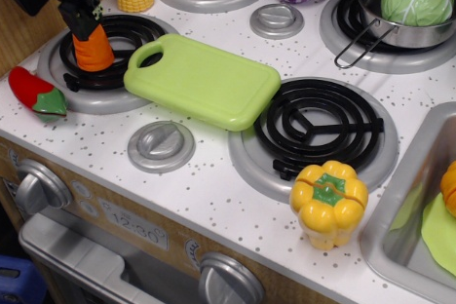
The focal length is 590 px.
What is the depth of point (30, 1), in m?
0.484
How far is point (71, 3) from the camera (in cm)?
43.2
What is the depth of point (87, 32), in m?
0.462
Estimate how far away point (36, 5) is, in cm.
49.2
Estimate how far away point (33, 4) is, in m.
0.488
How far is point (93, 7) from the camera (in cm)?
43.5
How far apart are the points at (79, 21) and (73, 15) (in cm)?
0.9
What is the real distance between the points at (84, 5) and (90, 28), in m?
0.040
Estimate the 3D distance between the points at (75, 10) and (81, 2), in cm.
0.7
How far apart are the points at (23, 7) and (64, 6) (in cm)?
7.0
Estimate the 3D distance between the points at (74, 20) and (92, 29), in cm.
3.7
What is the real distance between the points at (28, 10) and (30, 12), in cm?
0.3
